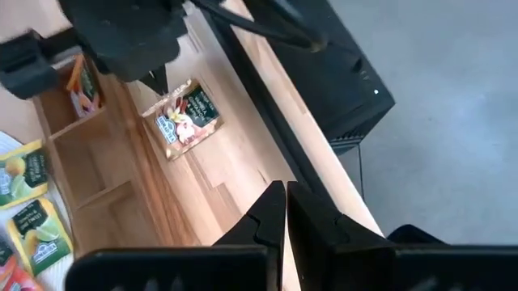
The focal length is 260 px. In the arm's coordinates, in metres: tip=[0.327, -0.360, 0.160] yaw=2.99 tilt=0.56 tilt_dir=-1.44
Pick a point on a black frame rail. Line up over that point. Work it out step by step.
Black frame rail: pixel (259, 94)
Where the gripper would land: (301, 192)
Gap right in the image ≈ -0.042 m
Gap up in the image ≈ 0.104 m
Image right, in the arm's axes = (cos(yaw), sin(yaw)) = (cos(2.99), sin(2.99)) = (-0.989, 0.151)
Image up, in the arm's axes = (-sin(yaw), cos(yaw)) = (-0.151, -0.989)
Move = gap right · image right + gap up · image up = -0.042 · (-0.989, 0.151) + 0.104 · (-0.151, -0.989) = (0.026, -0.109) m
Target = tip + move = (0.327, -0.360) + (0.026, -0.109) = (0.353, -0.469) m
Length of the move = √(0.026² + (-0.109)²) = 0.112 m
Already lined up (within 0.02 m)? 0.112 ≥ 0.02, so no
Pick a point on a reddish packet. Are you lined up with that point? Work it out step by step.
Reddish packet: pixel (81, 85)
Where the gripper would land: (301, 192)
Gap right in the image ≈ -0.232 m
Gap up in the image ≈ 0.114 m
Image right, in the arm's axes = (cos(yaw), sin(yaw)) = (cos(2.99), sin(2.99)) = (-0.989, 0.151)
Image up, in the arm's axes = (-sin(yaw), cos(yaw)) = (-0.151, -0.989)
Move = gap right · image right + gap up · image up = -0.232 · (-0.989, 0.151) + 0.114 · (-0.151, -0.989) = (0.212, -0.148) m
Target = tip + move = (0.327, -0.360) + (0.212, -0.148) = (0.539, -0.508) m
Length of the move = √(0.212² + (-0.148)²) = 0.259 m
Lined up (within 0.02 m)? 0.259 ≥ 0.02, so no
